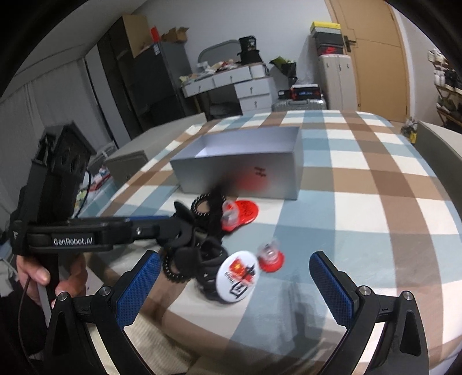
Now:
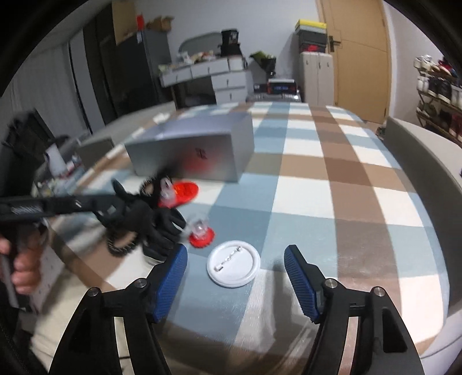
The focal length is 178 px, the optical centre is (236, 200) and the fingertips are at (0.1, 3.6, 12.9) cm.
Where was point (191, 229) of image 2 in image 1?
[260, 254]
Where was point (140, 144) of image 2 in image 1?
[188, 160]
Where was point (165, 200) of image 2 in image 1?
[227, 222]
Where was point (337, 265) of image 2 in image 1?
[395, 278]
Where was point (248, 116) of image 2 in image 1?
[299, 131]
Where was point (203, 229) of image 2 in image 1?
[274, 253]
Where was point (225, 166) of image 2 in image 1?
[284, 184]
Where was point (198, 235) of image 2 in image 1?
[269, 259]
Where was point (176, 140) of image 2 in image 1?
[231, 157]
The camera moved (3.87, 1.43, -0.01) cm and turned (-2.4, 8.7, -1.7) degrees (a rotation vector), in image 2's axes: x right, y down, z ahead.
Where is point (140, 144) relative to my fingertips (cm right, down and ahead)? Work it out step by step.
Same point in image 1: (188, 160)
Lens distortion: too large to triangulate
Depth ≈ 22.2 cm
Right of the camera ≈ -13.8 cm
Down from the camera ≈ -8.1 cm
From the fingertips = (right, down, depth) − fingertips = (-13.8, -8.1, 22.2) − (0.1, 3.6, 12.9) = (-13.9, -11.7, 9.3) cm
Between the fingers? no
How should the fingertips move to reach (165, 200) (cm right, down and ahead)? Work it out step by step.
Same point in image 1: (227, 222)
Lens distortion: too large to triangulate
Depth ≈ 18.1 cm
Right of the camera ≈ -7.6 cm
Down from the camera ≈ 0.0 cm
From the fingertips = (right, down, depth) − fingertips = (-7.6, 0.0, 18.1) − (0.1, 3.6, 12.9) = (-7.7, -3.6, 5.2) cm
Between the fingers? no
